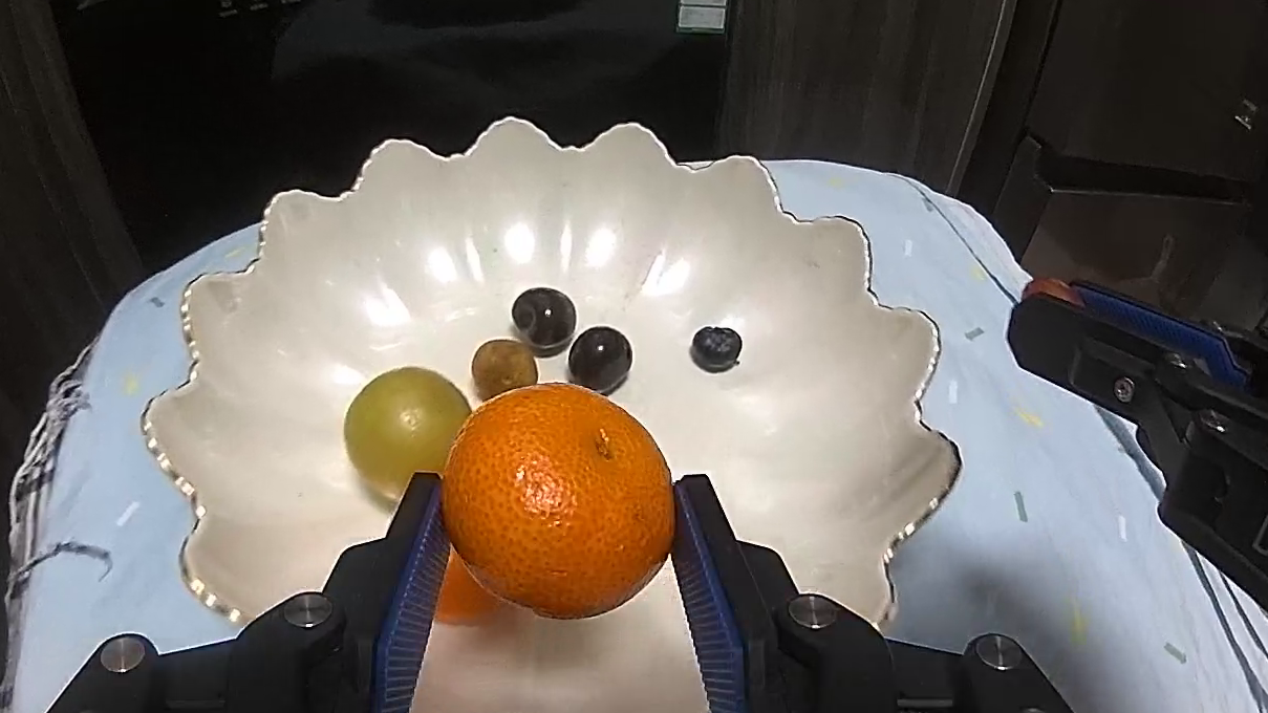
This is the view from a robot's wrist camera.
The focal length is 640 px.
Q: Ignore everything else; how wide is the orange at [557, 485] (cm)? Just the number.
A: 4.0
Q: Range to the white scalloped bowl (cm)? Just the number.
A: 22.2
Q: Given the orange at [557, 485] and the blueberry at [598, 363], return the one closer to the camera.
A: orange
